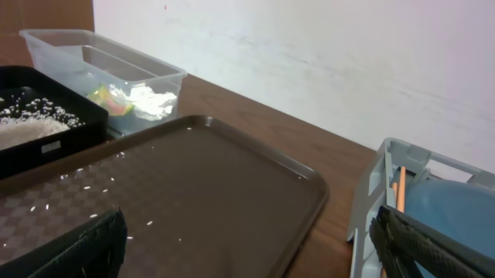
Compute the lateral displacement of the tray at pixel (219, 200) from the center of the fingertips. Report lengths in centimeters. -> About 3.6 cm to the left, I think.
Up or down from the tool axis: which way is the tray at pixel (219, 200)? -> It's down.
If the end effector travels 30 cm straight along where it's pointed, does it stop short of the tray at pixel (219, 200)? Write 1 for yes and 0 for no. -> 0
